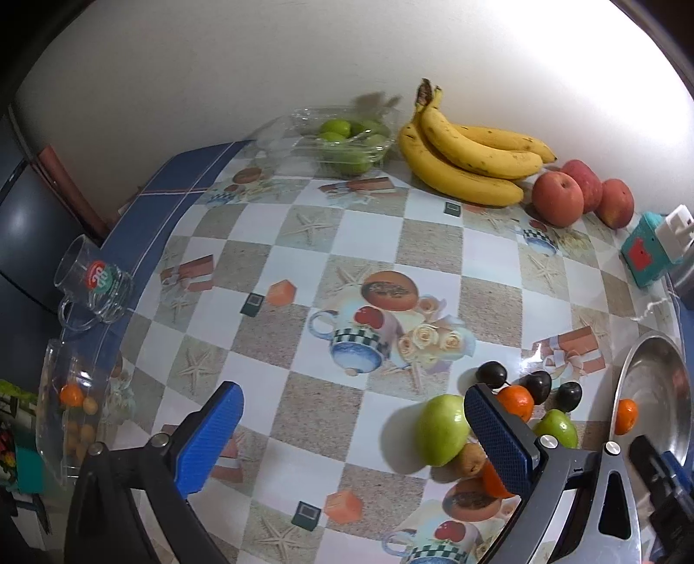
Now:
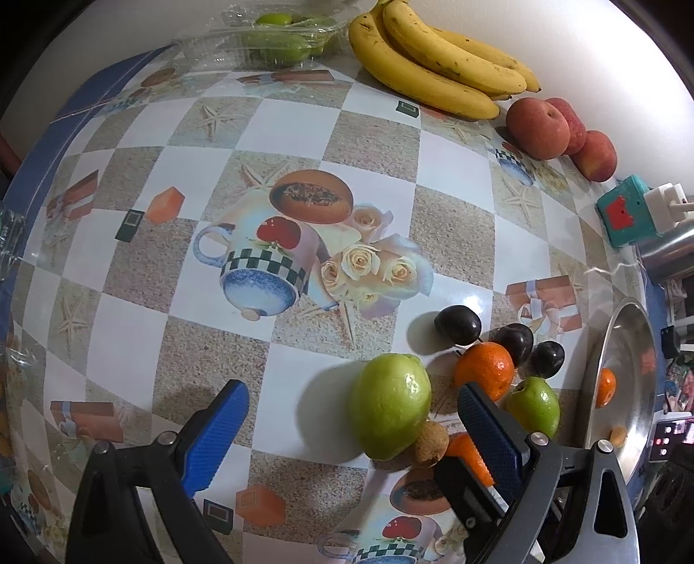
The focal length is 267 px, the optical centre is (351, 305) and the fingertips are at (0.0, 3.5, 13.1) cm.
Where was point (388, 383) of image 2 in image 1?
[440, 411]
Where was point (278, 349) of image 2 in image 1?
[369, 394]
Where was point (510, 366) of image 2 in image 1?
[529, 400]
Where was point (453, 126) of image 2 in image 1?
[488, 217]
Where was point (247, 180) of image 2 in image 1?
[343, 279]
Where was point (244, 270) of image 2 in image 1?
[347, 343]
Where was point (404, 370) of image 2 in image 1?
[451, 402]
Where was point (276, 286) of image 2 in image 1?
[369, 353]
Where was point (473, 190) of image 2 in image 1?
[504, 272]
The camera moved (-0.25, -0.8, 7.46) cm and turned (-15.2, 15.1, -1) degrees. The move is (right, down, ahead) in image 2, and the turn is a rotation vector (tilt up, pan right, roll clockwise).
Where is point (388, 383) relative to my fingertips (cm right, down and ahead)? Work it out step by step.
Match in image 1: (440, 411)
Lens distortion: too large to triangulate
Estimated depth ≈ 10.8 cm
Right of the camera ≈ 1.6 cm
Down from the camera ≈ 3.3 cm
Offset = (right, down, depth) - fingertips = (1.6, 3.3, 10.8) - (0.0, 3.5, 13.1) = (1.6, -0.2, -2.3) cm
Between the fingers? yes
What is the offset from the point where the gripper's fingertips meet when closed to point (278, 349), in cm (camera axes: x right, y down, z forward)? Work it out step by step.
Match in image 1: (369, 394)
Lens distortion: too large to triangulate
Estimated depth ≈ 13.5 cm
Right of the camera = (x - centre x) × depth / focal length = (278 - 351) × 13.5 / 267 = -3.7 cm
Down from the camera = (y - centre y) × depth / focal length = (349 - 305) × 13.5 / 267 = 2.2 cm
Offset = (right, down, depth) - fingertips = (-3.7, 2.2, 13.5) - (0.0, 3.5, 13.1) = (-3.7, -1.3, 0.4) cm
Between the fingers? maybe
